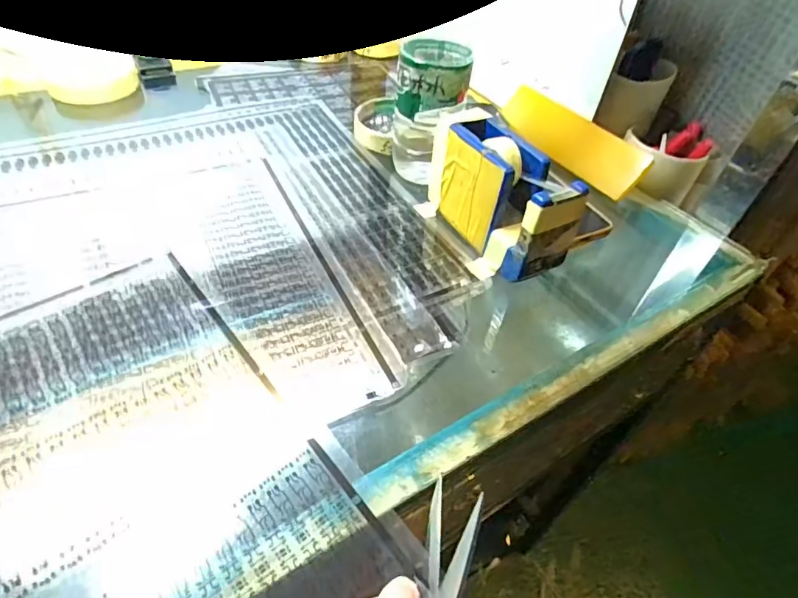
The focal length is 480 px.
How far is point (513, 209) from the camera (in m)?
0.350
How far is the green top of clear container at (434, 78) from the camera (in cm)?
42.2
